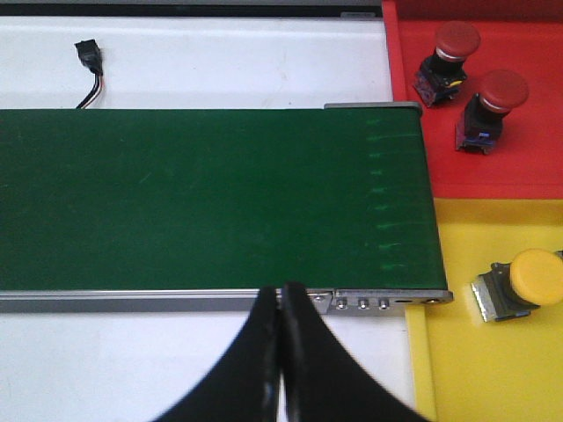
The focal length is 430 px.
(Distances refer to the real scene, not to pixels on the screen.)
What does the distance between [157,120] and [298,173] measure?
123 millimetres

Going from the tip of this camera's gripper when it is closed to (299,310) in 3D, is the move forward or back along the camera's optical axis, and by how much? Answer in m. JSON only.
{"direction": "back", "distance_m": 0.020}

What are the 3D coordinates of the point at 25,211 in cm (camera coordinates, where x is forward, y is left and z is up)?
(32.1, 18.5, -0.8)

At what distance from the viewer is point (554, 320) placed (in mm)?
344

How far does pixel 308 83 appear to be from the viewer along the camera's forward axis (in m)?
0.453

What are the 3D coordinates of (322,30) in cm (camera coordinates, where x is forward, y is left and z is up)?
(48.4, -4.9, 19.0)

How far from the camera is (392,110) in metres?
0.352

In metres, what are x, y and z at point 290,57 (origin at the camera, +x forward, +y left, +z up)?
(0.469, -0.013, 0.155)

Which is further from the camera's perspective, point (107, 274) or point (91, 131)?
point (91, 131)

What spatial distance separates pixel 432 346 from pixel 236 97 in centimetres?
29.5

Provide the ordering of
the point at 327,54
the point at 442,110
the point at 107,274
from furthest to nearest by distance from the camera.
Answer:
the point at 327,54, the point at 442,110, the point at 107,274

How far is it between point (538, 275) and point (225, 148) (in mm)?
236

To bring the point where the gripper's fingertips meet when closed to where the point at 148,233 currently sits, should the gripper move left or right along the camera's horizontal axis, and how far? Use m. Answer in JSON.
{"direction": "left", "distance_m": 0.097}

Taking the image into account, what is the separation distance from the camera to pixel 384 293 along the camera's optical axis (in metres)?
0.291

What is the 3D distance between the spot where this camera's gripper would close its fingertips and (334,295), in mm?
182

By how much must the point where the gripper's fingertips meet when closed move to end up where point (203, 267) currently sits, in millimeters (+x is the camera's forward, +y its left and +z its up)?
(185, 55, -14)

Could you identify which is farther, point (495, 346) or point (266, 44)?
point (266, 44)

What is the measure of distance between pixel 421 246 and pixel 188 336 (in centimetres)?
19.4

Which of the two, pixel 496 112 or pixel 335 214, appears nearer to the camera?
pixel 335 214

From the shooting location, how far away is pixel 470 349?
0.337 metres

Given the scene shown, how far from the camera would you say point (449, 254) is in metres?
0.370

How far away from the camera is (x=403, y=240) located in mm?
306

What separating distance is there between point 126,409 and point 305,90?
1.080 ft

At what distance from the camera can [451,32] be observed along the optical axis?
1.230 ft

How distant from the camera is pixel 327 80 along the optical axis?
45.4 centimetres

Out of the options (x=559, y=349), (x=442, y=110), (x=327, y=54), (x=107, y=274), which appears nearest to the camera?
(x=107, y=274)

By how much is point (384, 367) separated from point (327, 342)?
0.923 ft
